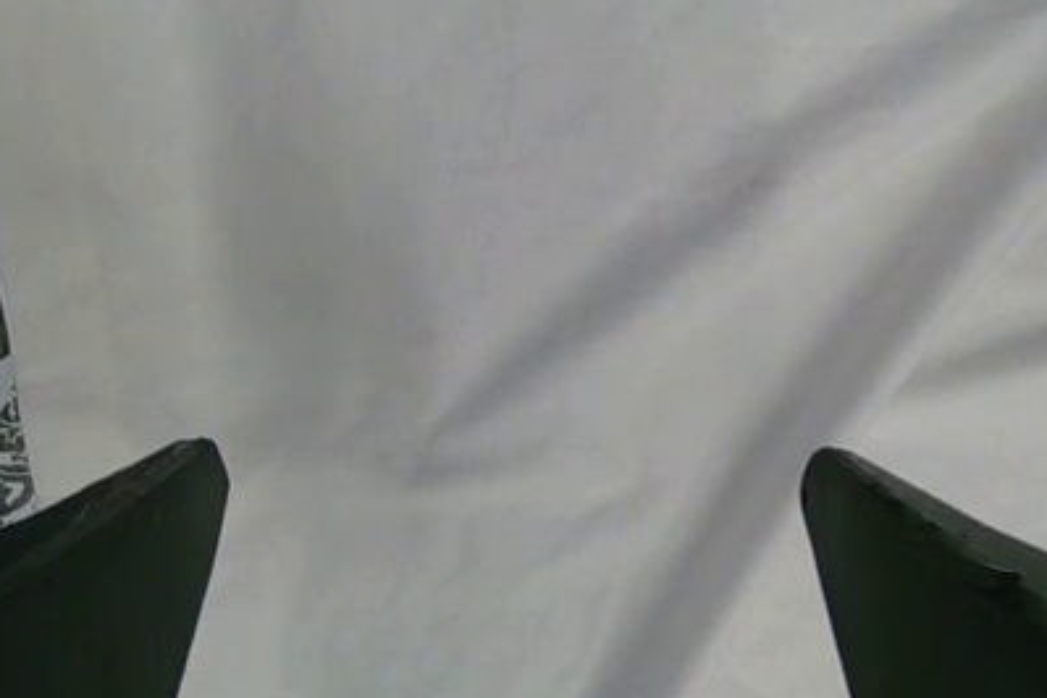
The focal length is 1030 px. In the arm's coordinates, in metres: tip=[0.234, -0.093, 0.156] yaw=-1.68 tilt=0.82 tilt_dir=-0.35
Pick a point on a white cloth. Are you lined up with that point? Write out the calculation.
White cloth: at (531, 171)
Where the gripper would land, going straight down: (389, 370)
Offset right in the picture ~ 0.040 m
Offset up in the picture ~ 0.057 m
Picture right, in the arm's axes = (cos(yaw), sin(yaw)) = (cos(-1.68), sin(-1.68)) = (-0.109, -0.994)
Picture up, in the arm's axes = (-sin(yaw), cos(yaw)) = (0.994, -0.109)
Move = offset right * picture right + offset up * picture up = 0.040 * (-0.109, -0.994) + 0.057 * (0.994, -0.109) = (0.052, -0.046) m
Target = tip + move = (0.234, -0.093) + (0.052, -0.046) = (0.286, -0.139) m
Distance to move = sqrt(0.052**2 + (-0.046)**2) = 0.069 m
Lined up (within 0.02 m)? 0.069 >= 0.02, so no
